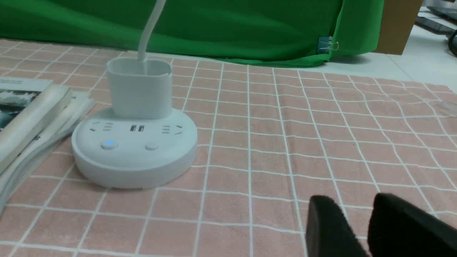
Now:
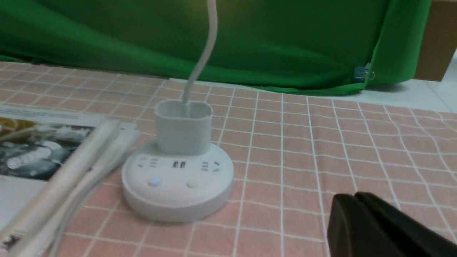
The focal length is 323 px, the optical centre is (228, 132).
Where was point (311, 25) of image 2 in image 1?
out of view
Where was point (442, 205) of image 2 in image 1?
[409, 163]
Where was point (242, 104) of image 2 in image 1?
[206, 74]
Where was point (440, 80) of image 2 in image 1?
[400, 53]
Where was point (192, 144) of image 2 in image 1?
[152, 107]
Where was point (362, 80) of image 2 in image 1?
[327, 51]
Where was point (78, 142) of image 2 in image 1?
[21, 106]
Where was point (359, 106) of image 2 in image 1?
[325, 76]
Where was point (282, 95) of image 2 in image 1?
[247, 67]
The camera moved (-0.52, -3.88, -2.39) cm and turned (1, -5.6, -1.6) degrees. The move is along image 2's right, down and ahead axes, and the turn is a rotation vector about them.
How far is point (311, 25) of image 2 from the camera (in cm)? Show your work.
Same point in image 1: out of view, so can't triangulate
Depth ≈ 58.4 cm
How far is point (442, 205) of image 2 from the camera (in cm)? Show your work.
Same point in image 1: (409, 163)
Lens distortion: small
Corrected for the turn = (409, 163) rotated by (-1, 5.6, 1.6) degrees = (452, 177)
Shift in y = 177 - 205 = -28 px
Pixels from centre = 177 - 132 = 45 px
Depth = (focal length × move down - pixels from centre × move ahead) / shift = (323 × (-3.88) - 45 × (-2.39)) / (-28) = (-1253.24 - (-107.55)) / (-28) = -1145.69 / (-28) = 40.9 cm
